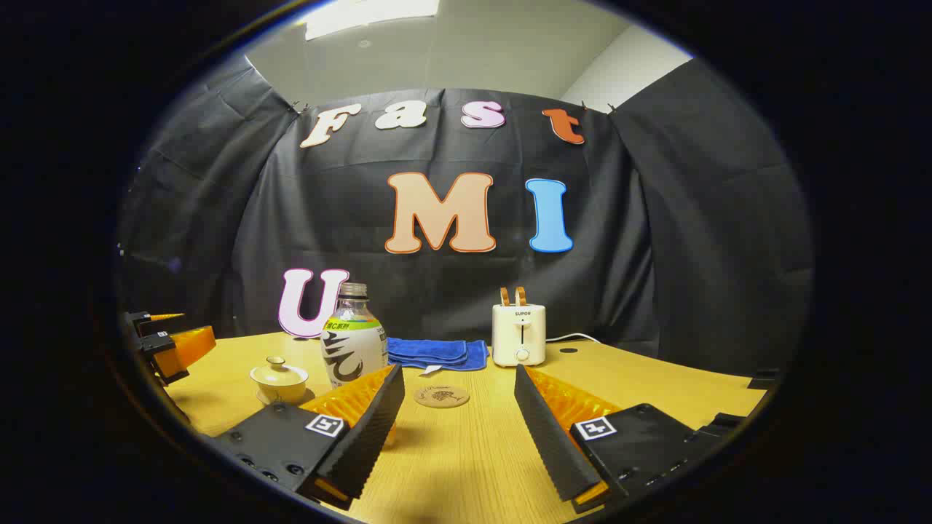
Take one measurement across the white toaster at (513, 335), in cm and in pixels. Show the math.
True size ≈ 12.3 cm
Opposite edges: (492, 335), (545, 335)
Apparent size = 545 - 492 = 53 px
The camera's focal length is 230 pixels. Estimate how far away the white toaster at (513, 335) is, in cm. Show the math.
Depth = focal length * true size / apparent size = 230 * 12.3 / 53 = 53.4 cm
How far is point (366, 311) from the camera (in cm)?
19.5
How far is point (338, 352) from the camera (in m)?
0.156
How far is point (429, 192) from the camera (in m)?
0.786
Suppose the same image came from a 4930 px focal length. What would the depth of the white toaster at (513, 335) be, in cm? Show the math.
Depth = focal length * true size / apparent size = 4930 * 12.3 / 53 = 1144.1 cm
